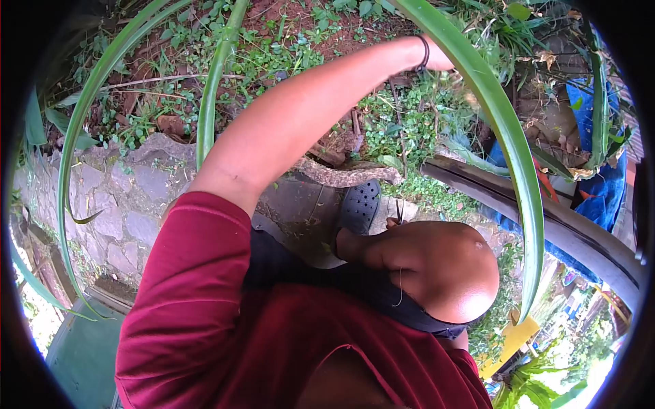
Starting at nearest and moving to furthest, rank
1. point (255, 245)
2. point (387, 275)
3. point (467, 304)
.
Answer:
point (467, 304)
point (387, 275)
point (255, 245)

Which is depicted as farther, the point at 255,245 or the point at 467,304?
the point at 255,245

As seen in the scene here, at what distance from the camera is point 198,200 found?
14.7 cm

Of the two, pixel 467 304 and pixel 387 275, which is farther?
pixel 387 275

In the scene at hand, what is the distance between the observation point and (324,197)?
61.8 cm

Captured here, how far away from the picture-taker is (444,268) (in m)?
0.201

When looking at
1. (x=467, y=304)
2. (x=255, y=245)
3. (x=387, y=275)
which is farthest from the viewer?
(x=255, y=245)

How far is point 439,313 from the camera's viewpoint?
0.190 meters

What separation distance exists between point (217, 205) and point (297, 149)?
97mm

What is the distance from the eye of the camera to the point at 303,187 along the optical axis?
0.600 m

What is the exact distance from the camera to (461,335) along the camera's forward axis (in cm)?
33.0

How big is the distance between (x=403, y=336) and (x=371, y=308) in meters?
0.069

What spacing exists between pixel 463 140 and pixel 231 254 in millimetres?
579

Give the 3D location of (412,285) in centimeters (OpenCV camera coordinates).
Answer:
(10.2, 9.4, 23.7)

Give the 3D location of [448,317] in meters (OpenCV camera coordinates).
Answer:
(0.130, 0.118, 0.183)

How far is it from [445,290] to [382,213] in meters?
0.471

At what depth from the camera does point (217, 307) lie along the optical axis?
0.130 m

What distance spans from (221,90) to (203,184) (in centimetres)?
27.3

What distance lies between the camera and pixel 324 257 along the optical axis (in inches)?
27.50

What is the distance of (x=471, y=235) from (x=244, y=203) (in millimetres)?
253

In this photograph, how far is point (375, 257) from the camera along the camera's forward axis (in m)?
0.332

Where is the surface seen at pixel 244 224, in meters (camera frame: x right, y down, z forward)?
(-0.074, 0.013, 0.169)
